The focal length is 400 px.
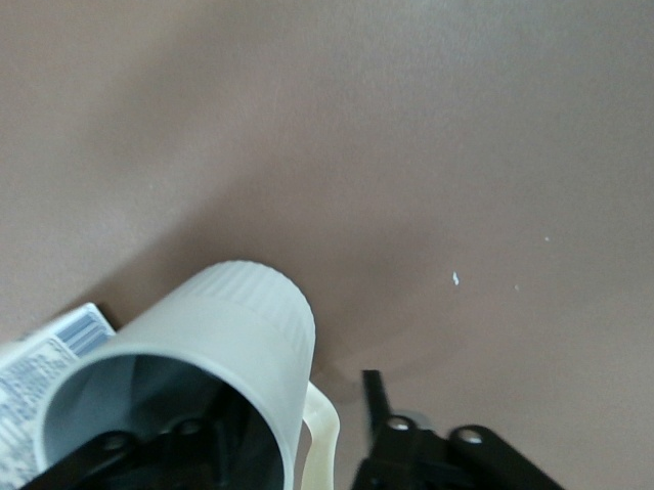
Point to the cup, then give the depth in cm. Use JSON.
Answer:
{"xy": [236, 317], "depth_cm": 14.1}

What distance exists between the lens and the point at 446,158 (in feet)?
0.584

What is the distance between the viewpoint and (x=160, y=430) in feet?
0.555

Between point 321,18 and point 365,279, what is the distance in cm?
11.9

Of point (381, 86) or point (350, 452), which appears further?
point (350, 452)

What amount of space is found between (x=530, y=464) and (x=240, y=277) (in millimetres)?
124

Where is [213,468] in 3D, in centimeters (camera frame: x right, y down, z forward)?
(-3.2, 6.3, 11.2)

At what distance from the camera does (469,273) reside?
189 mm

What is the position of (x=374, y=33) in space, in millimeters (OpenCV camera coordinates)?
(20, -91, 169)

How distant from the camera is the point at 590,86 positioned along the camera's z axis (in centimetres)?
16.7

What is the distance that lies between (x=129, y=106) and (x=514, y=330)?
21.3 centimetres

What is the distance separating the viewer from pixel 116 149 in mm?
184

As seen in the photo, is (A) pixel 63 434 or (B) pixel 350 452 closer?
(A) pixel 63 434

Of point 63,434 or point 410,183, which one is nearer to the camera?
point 63,434

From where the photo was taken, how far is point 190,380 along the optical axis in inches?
7.36

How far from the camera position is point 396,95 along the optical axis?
174 millimetres

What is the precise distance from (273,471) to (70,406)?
0.238ft

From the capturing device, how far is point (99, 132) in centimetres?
18.3
